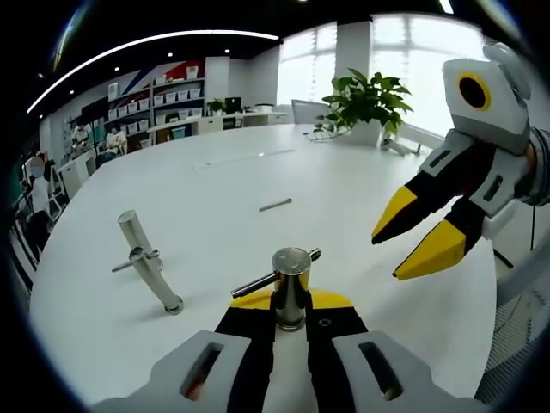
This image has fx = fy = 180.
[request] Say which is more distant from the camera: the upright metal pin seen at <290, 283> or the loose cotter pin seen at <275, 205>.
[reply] the loose cotter pin
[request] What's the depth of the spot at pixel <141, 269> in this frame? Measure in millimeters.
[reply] 82 mm
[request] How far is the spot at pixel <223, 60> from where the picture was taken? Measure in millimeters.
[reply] 3711 mm
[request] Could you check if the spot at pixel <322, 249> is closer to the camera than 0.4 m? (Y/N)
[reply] Y
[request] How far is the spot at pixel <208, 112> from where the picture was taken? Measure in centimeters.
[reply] 284.6 cm
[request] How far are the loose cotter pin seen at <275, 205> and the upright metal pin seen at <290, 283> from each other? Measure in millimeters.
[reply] 174 mm
